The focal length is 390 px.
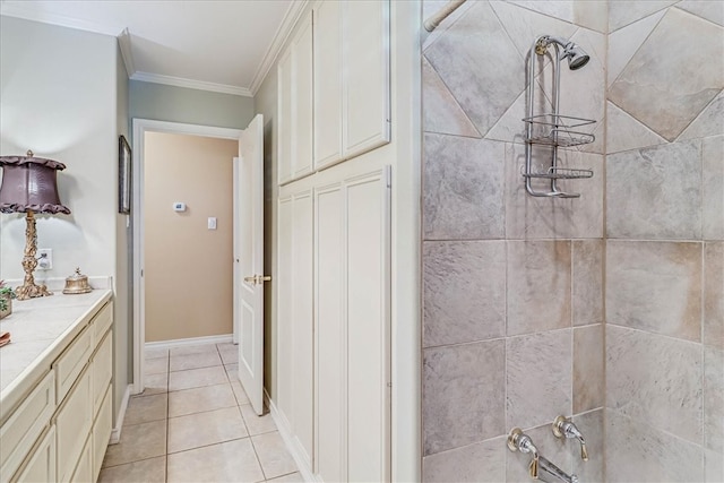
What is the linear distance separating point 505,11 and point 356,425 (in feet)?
5.11

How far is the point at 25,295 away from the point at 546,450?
101 inches

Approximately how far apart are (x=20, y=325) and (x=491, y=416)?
70.0 inches

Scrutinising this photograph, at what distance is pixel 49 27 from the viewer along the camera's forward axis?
2.27m

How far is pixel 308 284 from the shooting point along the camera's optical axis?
78.7 inches

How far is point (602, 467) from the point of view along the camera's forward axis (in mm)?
1517

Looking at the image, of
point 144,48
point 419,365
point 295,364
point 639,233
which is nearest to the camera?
point 419,365

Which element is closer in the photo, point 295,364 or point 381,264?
point 381,264

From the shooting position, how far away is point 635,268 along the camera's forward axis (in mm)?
1425

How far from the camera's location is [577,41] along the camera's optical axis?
1.45 m

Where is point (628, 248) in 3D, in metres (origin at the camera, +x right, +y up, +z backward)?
(0.98, -0.03, -1.45)

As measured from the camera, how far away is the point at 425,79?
3.85 feet

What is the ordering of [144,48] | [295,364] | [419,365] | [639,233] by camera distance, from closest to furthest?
[419,365] < [639,233] < [295,364] < [144,48]

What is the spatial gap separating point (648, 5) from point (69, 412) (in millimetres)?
2564

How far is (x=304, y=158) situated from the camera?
2.04 metres

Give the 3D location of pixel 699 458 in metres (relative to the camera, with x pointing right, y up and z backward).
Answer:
(1.08, -0.70, -1.26)

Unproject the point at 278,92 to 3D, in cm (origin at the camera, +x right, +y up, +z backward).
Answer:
(-54, 96, -253)

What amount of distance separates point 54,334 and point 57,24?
1.93 metres

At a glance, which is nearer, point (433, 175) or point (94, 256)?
point (433, 175)

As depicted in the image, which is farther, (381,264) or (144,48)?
(144,48)

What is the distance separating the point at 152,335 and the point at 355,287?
11.7 ft

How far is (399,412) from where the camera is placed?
1213 mm

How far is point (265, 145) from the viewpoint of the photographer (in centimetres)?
294
